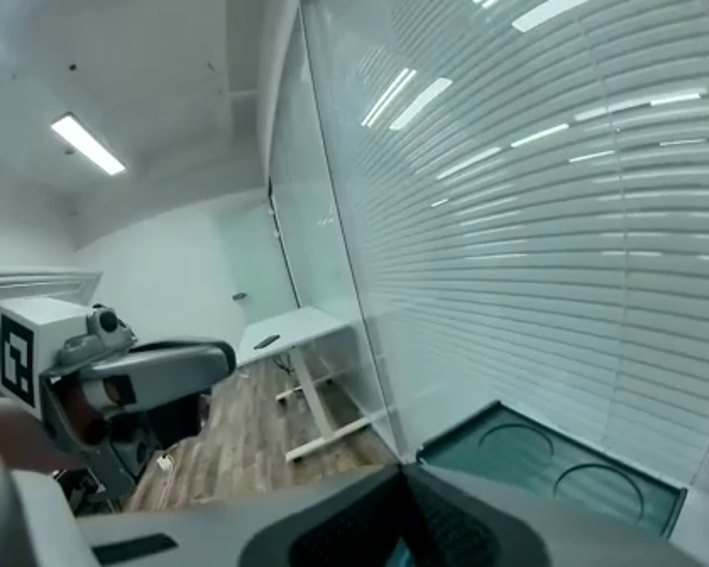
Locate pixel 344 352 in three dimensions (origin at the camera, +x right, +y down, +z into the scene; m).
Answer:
(-0.074, 0.450, 1.641)

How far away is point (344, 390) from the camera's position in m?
2.130

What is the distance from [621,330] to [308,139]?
1.381 metres

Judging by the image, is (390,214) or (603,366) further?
(390,214)

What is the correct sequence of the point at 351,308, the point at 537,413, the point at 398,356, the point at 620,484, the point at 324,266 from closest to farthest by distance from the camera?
the point at 620,484 < the point at 537,413 < the point at 398,356 < the point at 351,308 < the point at 324,266

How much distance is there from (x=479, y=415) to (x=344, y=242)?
35.37 inches

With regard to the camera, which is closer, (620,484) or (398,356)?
(620,484)

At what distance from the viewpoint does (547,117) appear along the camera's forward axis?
0.260 metres

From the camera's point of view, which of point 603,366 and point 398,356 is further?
point 398,356

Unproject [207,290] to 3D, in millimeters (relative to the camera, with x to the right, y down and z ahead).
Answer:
(-2118, 36, 3582)

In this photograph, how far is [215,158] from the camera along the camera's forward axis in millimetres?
3670

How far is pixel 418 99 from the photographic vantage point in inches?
19.04

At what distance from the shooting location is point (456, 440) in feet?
0.800

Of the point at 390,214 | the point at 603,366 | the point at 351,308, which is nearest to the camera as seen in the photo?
the point at 603,366

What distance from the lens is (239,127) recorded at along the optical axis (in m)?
3.592

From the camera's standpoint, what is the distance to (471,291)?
1.547 ft

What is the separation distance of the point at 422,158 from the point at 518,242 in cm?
28.9

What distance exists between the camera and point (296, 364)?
1414mm

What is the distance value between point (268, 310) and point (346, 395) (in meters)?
2.159

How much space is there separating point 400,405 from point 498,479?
87.7 cm

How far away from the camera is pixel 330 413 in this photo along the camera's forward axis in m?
1.851

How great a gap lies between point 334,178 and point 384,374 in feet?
2.763

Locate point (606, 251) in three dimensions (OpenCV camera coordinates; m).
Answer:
(0.297, -0.056, 0.222)
